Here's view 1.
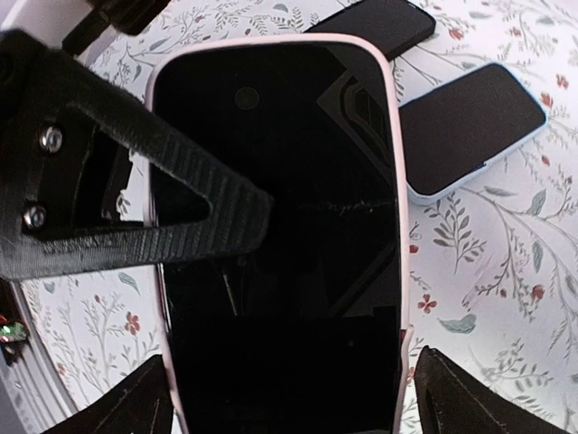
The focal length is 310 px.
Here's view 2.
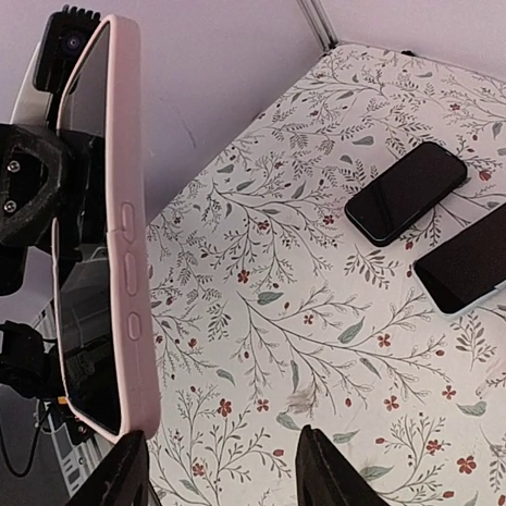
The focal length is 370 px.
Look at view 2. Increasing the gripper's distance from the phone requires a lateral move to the left.
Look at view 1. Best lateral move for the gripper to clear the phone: left.
